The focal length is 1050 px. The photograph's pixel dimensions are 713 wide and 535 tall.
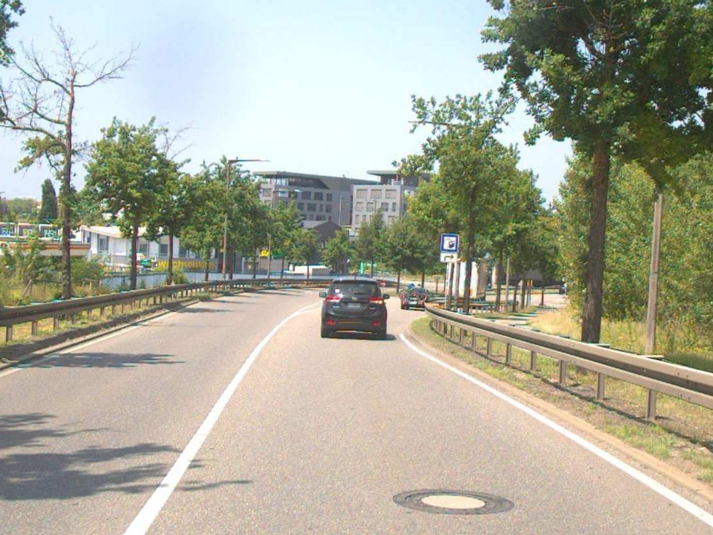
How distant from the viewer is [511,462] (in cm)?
890

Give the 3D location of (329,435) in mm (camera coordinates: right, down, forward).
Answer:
(-274, 1589, 10445)

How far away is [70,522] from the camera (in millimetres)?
6544

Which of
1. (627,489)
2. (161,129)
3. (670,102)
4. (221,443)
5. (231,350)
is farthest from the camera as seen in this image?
(161,129)

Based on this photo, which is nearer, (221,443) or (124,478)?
(124,478)

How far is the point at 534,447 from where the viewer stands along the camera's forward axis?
9924 millimetres

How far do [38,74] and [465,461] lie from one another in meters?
21.7

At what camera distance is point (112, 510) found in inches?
269

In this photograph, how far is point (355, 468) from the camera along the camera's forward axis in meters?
8.59

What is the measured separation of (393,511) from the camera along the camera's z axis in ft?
22.9

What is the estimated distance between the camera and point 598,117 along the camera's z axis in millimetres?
15260

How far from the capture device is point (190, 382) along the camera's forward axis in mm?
15123

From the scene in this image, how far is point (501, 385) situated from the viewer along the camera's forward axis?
51.4ft

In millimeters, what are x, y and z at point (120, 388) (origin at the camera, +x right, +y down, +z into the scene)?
(-3167, 1547, 14128)

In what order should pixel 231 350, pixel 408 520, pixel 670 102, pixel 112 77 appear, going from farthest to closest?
pixel 112 77, pixel 231 350, pixel 670 102, pixel 408 520

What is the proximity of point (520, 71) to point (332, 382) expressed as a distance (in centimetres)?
594

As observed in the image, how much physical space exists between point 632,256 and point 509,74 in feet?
55.6

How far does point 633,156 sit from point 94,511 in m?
11.7

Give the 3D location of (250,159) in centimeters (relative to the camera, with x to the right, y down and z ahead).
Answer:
(-710, -688, 7067)

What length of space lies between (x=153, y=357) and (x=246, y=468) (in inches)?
435

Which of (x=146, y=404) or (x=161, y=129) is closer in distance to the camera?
(x=146, y=404)

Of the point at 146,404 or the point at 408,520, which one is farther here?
the point at 146,404

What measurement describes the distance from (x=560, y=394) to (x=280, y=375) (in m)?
4.71
